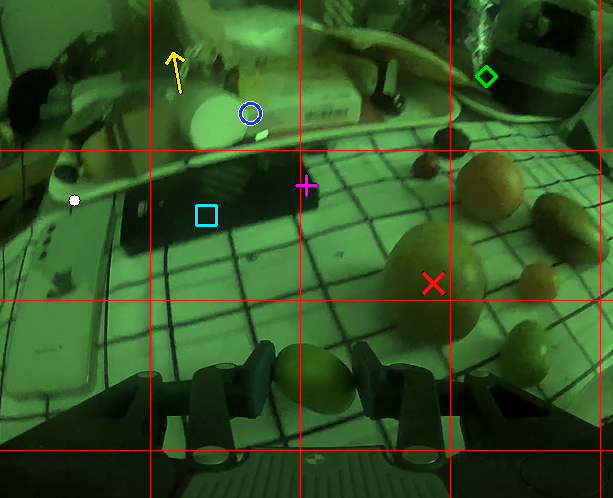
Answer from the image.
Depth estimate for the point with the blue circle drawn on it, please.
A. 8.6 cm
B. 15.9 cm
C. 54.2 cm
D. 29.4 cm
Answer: D
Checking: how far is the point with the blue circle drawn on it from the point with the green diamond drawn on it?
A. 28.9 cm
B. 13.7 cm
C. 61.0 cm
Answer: A
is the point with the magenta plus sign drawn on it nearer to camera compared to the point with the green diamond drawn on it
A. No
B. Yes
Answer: B
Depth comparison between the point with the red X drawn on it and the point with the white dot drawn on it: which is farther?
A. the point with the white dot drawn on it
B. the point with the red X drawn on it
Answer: A
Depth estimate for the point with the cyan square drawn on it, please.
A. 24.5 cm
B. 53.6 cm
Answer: A
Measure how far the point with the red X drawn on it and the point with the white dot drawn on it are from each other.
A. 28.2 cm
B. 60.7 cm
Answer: A
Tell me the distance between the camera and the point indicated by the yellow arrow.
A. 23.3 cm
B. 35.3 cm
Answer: B
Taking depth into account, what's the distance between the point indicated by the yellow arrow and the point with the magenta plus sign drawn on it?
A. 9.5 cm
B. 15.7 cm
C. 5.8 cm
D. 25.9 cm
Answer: D
